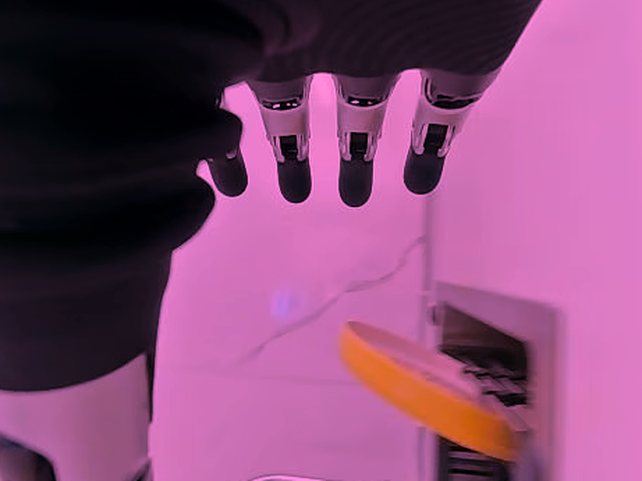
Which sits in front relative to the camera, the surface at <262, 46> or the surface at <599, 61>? the surface at <262, 46>
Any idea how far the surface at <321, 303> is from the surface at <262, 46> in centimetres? approximately 65.0cm
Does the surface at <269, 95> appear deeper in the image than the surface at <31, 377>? yes
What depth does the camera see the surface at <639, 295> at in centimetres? approximately 17.5cm
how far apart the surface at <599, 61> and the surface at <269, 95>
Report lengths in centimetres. approximately 19.1cm
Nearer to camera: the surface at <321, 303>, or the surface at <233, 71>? the surface at <233, 71>
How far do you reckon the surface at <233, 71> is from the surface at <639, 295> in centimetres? approximately 18.4cm
